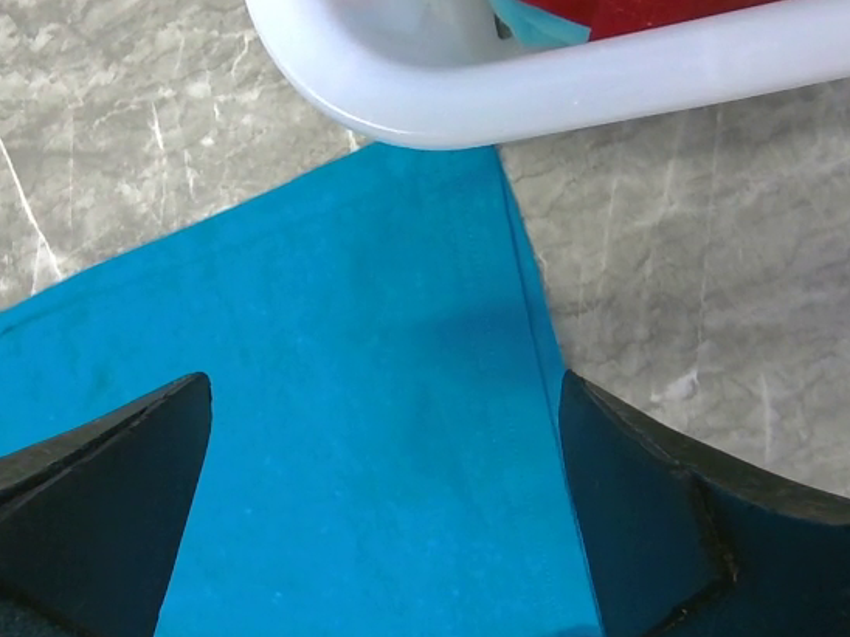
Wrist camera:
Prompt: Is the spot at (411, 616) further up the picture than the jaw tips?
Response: No.

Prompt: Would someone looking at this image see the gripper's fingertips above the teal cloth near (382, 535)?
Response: Yes.

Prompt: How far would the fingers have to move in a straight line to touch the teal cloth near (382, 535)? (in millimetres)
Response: 100 mm.

